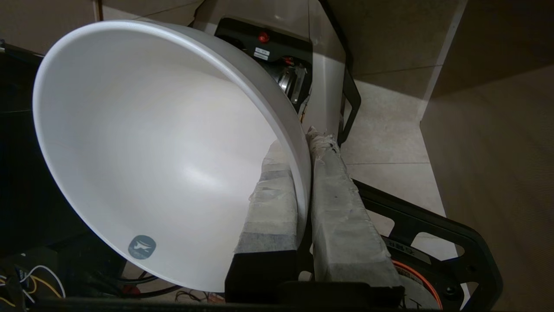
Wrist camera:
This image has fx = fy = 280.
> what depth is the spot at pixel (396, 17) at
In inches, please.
~28.9 inches
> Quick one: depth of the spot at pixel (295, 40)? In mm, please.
~684 millimeters
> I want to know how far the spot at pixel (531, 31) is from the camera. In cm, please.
~36.6 centimeters
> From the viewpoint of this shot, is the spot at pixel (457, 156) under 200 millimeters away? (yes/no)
No
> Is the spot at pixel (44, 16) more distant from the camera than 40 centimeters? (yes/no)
Yes
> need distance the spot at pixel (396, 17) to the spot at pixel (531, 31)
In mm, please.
~420 millimeters
